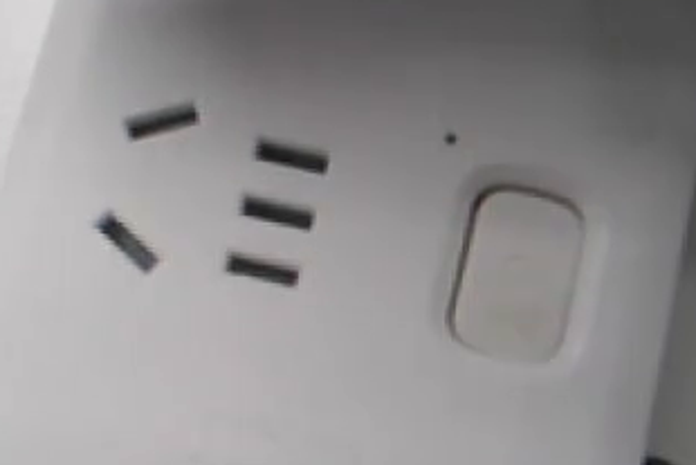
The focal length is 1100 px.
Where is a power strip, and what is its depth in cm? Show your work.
Pixel: (279, 459)
Edges: (11, 162), (662, 345)
Span in pixels = √((662 - 11)² + (345 - 162)²) = 676 px
Actual span ≈ 7.0 cm
Distance from the camera = focal length × actual span / span in pixels = 1100 × 7.0 / 676 = 11.4 cm
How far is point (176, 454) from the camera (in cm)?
10.7
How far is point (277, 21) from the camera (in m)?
0.117
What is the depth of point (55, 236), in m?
0.112
